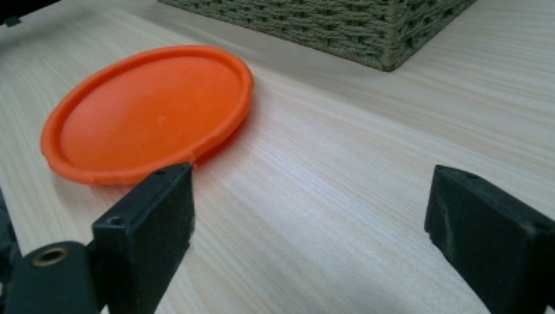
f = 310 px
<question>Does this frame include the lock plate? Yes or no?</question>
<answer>no</answer>
<question>Give a pixel on a plate, and its distance along the optical axis in centimeters.</question>
<answer>(150, 113), 24 cm</answer>
